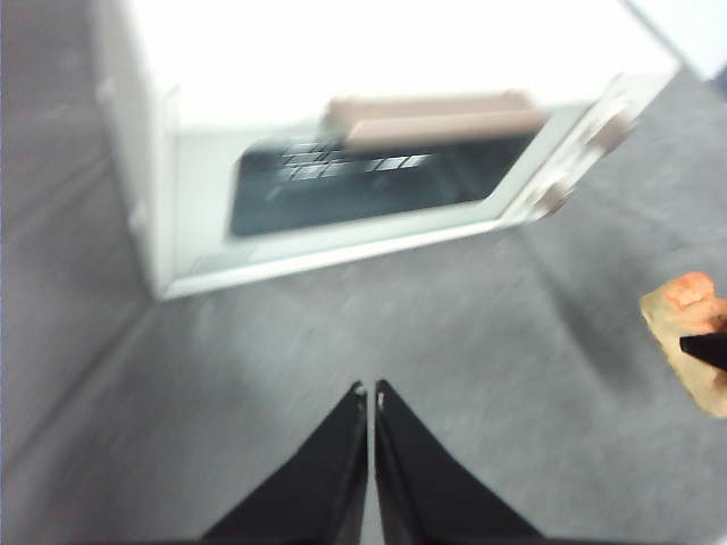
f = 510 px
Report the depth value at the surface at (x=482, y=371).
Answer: Roughly 42.8 cm.
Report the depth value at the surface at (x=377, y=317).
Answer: Roughly 42.4 cm.
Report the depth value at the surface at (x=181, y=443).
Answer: Roughly 32.6 cm.
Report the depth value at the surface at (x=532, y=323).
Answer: Roughly 47.5 cm.
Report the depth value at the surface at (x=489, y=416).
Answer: Roughly 40.7 cm.
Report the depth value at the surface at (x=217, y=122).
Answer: Roughly 23.3 cm.
